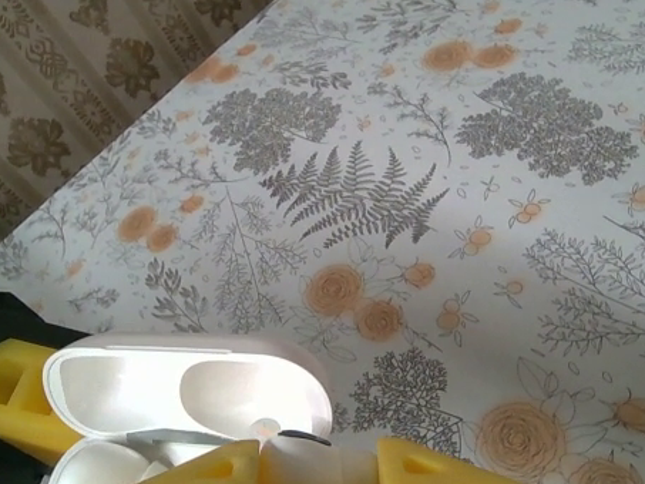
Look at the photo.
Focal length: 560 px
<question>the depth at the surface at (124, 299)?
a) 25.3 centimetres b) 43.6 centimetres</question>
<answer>b)</answer>
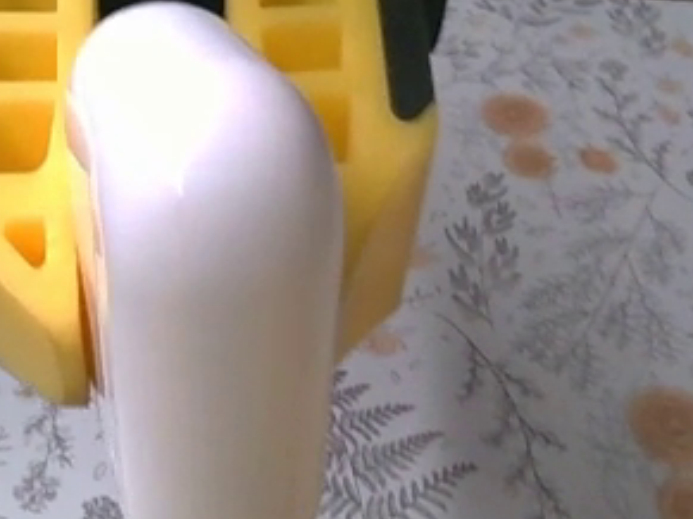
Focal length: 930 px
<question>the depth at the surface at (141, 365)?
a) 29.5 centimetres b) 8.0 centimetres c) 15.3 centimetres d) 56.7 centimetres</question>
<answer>b)</answer>
